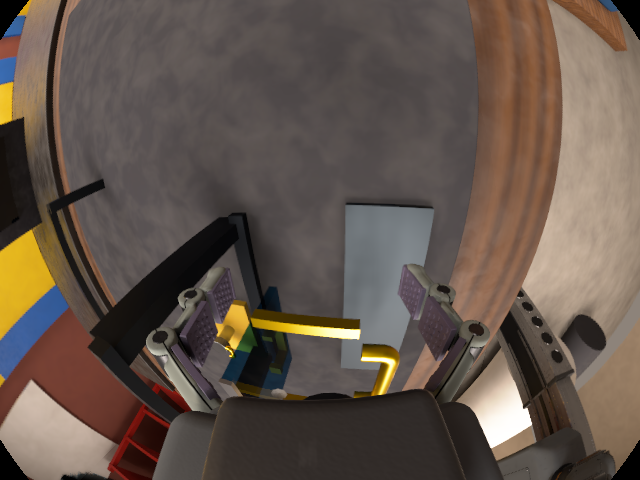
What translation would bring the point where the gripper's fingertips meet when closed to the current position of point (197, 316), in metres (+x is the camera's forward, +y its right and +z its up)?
(-0.049, -0.054, -0.009)

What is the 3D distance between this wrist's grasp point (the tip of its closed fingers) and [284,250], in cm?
16.4

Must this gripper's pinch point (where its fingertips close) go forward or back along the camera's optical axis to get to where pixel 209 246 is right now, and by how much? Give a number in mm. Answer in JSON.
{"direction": "forward", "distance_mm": 75}

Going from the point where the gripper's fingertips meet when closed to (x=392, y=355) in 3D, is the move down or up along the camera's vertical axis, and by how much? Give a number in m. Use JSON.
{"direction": "down", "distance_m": 0.080}

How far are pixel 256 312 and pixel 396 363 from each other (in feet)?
0.456

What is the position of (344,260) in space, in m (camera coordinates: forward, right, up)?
(0.288, 0.031, -0.026)

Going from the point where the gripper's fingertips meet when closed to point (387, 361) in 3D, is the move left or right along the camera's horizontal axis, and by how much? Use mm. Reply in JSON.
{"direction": "right", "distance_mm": 64}

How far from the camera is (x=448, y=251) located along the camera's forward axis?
0.258 metres

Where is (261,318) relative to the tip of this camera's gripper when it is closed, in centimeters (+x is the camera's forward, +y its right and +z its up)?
(4.7, -4.9, -4.2)

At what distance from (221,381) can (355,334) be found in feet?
0.383

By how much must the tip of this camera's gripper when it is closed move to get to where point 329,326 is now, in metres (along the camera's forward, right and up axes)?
(0.037, 0.010, -0.044)

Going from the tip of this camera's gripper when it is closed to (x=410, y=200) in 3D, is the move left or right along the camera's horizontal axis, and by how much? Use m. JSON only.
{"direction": "right", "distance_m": 0.103}

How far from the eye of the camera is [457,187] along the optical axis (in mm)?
220

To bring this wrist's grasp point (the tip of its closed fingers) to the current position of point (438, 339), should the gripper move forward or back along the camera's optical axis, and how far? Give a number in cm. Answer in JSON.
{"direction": "back", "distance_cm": 4.9}

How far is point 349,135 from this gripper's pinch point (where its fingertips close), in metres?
0.160

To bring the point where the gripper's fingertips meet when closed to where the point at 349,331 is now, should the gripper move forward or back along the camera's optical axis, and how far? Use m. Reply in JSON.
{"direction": "forward", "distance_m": 0.035}

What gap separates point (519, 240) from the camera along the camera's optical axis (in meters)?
0.247

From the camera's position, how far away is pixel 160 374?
0.758 metres

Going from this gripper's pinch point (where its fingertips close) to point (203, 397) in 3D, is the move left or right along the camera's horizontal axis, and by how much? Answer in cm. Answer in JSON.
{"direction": "left", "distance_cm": 3.7}
